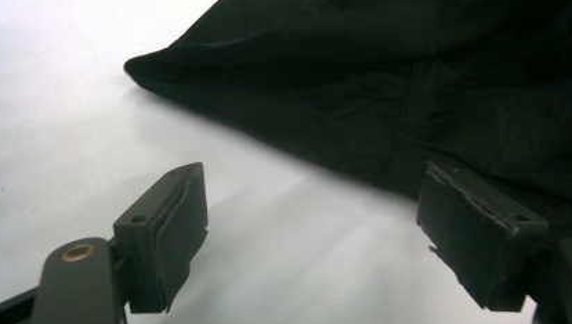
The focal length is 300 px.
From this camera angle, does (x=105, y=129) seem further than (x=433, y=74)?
No

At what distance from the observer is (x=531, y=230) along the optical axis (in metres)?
0.061

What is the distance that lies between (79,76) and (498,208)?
16.8 cm

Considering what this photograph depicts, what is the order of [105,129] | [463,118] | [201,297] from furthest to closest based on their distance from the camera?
1. [463,118]
2. [105,129]
3. [201,297]

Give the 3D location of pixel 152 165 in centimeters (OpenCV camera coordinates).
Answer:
(-5.5, 0.1, 12.4)

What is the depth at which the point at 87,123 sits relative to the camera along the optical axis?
0.418 feet

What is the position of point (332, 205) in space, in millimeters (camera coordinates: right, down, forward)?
(20, 19, 129)

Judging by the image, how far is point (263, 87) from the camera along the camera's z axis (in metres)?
0.138

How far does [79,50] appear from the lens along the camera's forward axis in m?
0.145

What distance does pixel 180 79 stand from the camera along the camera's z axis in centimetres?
12.8

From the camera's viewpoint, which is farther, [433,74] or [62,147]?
[433,74]

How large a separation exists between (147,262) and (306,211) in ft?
0.241

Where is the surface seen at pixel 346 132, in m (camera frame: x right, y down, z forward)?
(0.027, -0.013, 0.135)

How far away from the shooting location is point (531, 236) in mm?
61

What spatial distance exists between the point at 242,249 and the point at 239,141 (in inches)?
1.83

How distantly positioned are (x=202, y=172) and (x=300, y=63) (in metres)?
0.085

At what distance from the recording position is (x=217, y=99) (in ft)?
0.422

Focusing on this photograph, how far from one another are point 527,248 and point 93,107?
158 millimetres

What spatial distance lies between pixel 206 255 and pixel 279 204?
1.38 inches

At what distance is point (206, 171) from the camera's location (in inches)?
4.98

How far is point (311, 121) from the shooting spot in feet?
0.441

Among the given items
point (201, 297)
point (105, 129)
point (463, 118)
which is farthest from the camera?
point (463, 118)
